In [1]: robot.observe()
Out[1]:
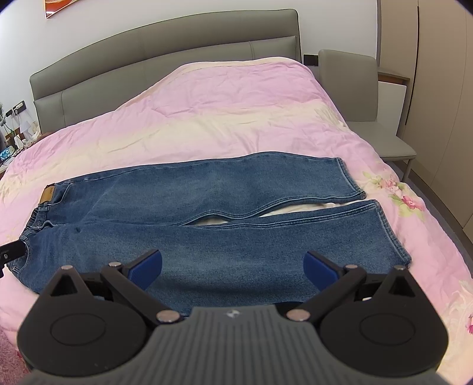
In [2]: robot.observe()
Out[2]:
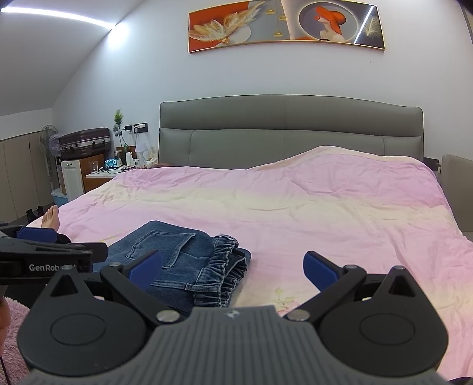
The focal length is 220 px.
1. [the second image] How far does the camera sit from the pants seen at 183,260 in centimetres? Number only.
40.3
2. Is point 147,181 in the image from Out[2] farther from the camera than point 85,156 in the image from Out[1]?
yes
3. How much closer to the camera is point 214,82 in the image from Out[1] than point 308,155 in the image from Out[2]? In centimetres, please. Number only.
22.3
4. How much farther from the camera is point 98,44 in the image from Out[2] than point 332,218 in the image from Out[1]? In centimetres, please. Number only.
114.1
